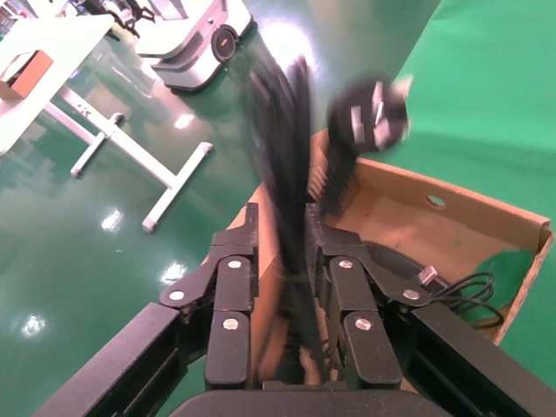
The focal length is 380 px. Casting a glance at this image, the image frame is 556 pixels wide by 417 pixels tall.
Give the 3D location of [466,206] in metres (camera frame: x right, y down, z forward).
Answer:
(0.153, -0.002, 0.315)

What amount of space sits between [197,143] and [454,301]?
174.9 centimetres

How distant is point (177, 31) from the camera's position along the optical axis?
193.7 centimetres

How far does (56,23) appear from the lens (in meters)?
1.42

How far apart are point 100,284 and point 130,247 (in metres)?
0.22

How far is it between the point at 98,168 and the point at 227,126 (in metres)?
0.87

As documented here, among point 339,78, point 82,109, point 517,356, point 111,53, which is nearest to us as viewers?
point 517,356

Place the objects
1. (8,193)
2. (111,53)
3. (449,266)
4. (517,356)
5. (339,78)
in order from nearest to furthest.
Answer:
(517,356) < (449,266) < (339,78) < (8,193) < (111,53)

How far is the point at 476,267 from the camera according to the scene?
319 mm

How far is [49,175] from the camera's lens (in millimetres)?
2371

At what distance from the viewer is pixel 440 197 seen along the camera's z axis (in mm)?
330

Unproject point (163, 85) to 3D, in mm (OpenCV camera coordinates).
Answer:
(-711, -763, 2315)

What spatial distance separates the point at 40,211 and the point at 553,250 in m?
2.54

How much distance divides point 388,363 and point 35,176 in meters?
2.90

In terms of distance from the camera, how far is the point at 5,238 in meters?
2.24

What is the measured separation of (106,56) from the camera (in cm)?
289.4

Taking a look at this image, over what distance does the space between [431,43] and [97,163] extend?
2.15 metres

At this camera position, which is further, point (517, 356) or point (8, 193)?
point (8, 193)

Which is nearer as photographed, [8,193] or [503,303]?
[503,303]

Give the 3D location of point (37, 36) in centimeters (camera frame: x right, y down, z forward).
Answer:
(-95.1, -68.3, 144.4)

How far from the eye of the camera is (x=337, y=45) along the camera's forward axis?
1819mm

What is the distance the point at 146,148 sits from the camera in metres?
2.07

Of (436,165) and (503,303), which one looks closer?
(503,303)
